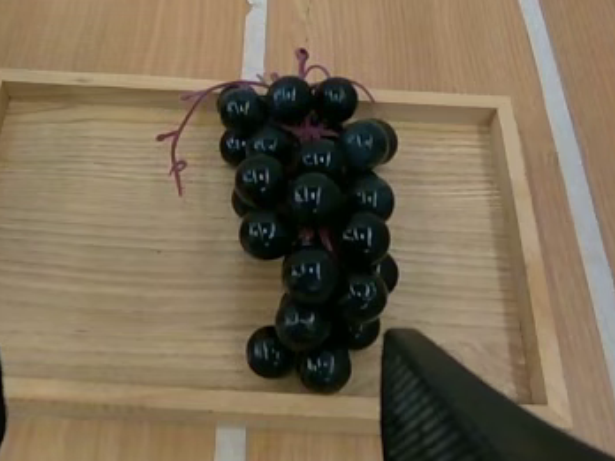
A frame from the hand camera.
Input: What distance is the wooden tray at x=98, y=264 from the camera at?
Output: 299 mm
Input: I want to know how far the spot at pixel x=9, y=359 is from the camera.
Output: 277 mm
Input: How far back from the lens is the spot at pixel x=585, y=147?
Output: 359 mm
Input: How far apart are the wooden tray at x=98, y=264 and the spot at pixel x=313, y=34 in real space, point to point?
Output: 179 mm
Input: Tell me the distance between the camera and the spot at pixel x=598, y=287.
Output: 322 mm
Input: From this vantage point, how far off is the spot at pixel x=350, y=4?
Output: 396 mm
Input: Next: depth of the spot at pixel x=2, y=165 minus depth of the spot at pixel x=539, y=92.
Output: -55 mm
